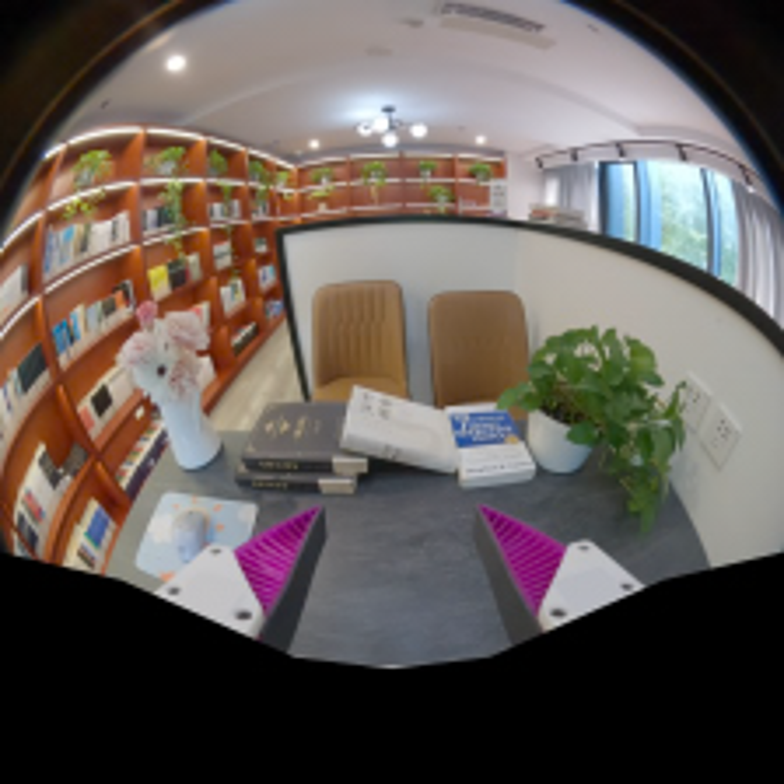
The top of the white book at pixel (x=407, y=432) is 0.109 m above the work surface.
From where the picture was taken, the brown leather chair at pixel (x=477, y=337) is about 1.116 m away.
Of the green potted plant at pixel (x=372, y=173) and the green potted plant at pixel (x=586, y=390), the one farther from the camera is the green potted plant at pixel (x=372, y=173).
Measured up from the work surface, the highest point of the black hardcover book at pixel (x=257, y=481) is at 0.033 m.
